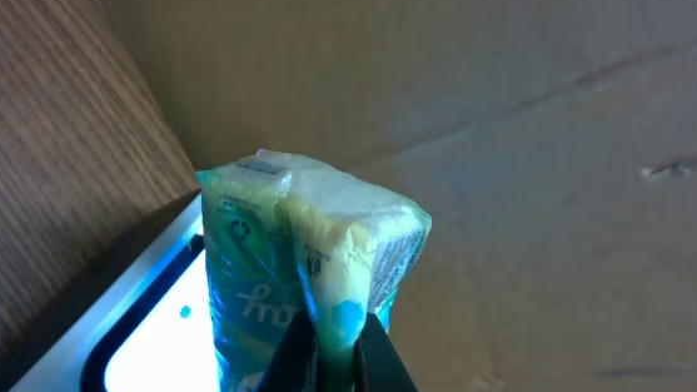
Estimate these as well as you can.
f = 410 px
Guess how far the spot at column 11, row 177 is from the lens. A rough figure will do. Write numbers in words.
Seventeen centimetres.
Is it the spot at column 297, row 128 or the spot at column 632, row 112 that's farther from the camera?
The spot at column 297, row 128.
Tell me the depth offset from the spot at column 198, row 253 to the spot at column 652, row 296. A rough figure will do. Write numbers in words.
Four centimetres.
How far away from the viewer does the spot at column 130, row 84 sit? A rough figure will do. Write numbers in words.
Twenty-three centimetres.
If I'm looking through this camera, how far away is the spot at column 539, row 112? A rough figure will do. Write numbers in words.
Seventeen centimetres.
